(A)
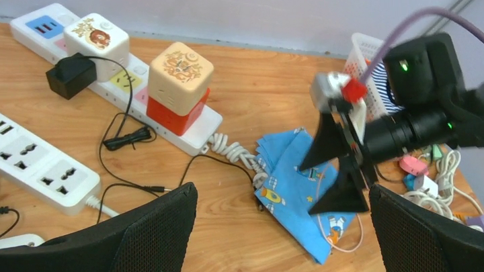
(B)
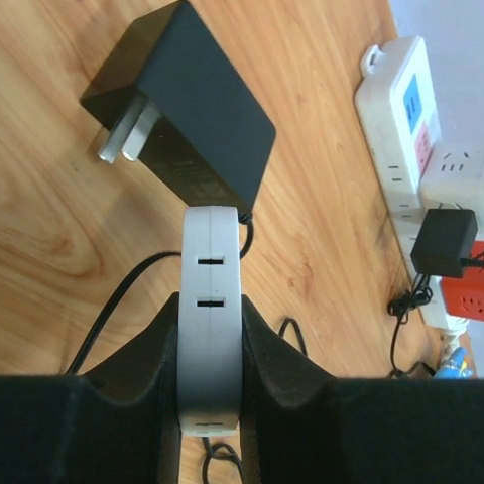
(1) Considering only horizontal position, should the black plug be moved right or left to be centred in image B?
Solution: Left
